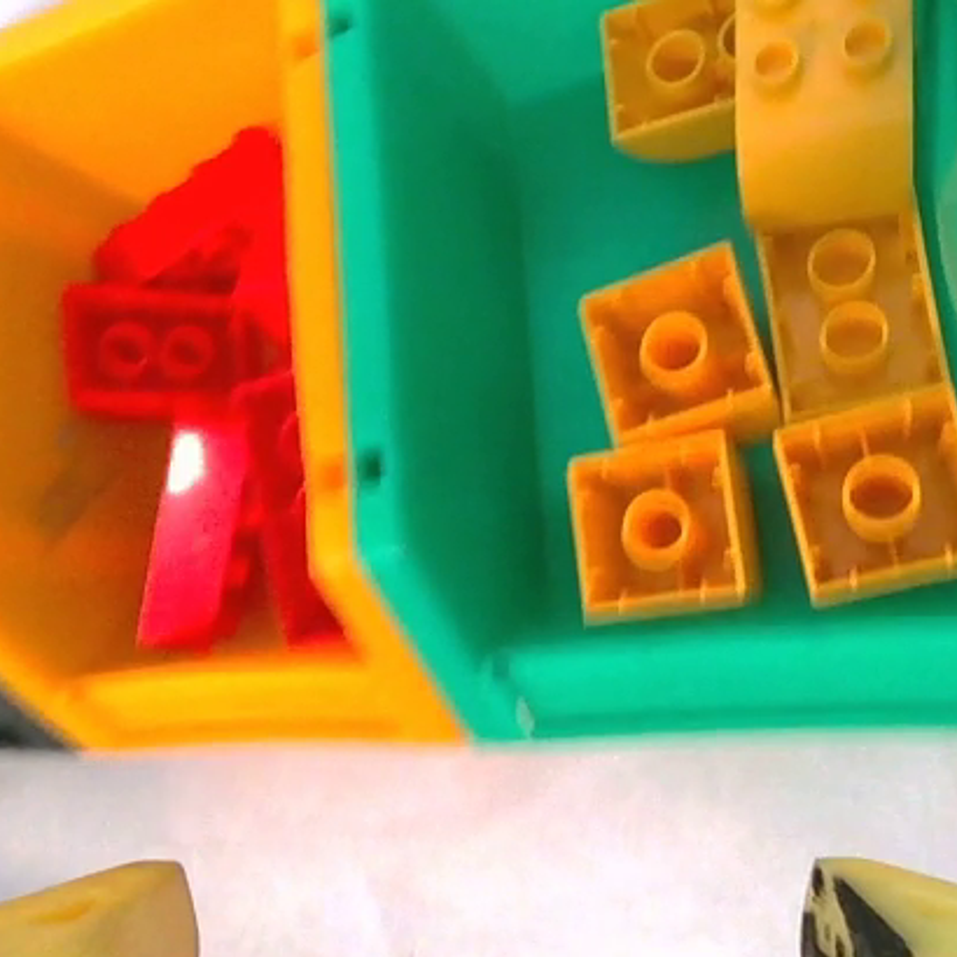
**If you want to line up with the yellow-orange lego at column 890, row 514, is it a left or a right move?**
right

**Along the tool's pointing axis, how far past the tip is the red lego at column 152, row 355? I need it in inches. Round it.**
7

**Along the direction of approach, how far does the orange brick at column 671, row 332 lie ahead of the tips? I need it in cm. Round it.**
12

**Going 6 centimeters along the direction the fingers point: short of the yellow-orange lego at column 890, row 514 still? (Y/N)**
Y

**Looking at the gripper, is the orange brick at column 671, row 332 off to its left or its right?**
right

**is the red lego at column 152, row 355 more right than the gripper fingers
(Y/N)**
N

